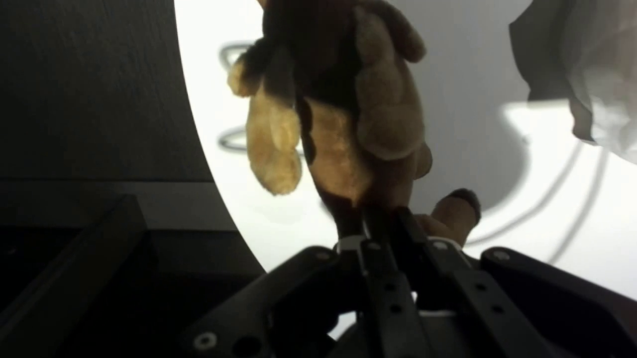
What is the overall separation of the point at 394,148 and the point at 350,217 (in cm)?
3.6

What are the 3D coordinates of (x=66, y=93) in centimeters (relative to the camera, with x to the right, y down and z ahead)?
(-82.8, -28.8, 119.5)

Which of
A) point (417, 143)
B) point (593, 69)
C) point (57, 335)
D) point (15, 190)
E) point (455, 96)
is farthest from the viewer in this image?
point (15, 190)

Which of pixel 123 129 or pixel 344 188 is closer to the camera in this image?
pixel 344 188

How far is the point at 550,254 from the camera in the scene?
383 millimetres

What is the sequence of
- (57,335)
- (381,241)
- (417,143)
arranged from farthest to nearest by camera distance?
(57,335)
(417,143)
(381,241)

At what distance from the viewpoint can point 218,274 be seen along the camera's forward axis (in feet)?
4.437

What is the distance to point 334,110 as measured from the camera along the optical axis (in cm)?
15.5

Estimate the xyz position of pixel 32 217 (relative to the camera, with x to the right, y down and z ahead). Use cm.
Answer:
(-119.1, 15.0, 151.4)

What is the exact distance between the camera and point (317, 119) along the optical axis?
159 millimetres

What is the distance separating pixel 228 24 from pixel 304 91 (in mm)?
177

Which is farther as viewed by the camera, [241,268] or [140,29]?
[241,268]

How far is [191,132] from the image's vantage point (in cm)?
122.4

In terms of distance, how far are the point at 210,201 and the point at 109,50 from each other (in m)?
0.591

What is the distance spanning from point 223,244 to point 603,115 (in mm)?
1364

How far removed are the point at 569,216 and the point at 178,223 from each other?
1.378m

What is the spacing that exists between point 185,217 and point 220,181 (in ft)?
3.767

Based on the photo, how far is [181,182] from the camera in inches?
52.87

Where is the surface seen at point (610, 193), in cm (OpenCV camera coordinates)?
(27.1, 1.1, 34.1)

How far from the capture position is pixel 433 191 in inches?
14.29

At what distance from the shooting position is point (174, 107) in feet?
3.874

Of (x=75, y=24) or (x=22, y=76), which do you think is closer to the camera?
(x=75, y=24)

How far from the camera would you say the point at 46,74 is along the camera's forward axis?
1165 mm
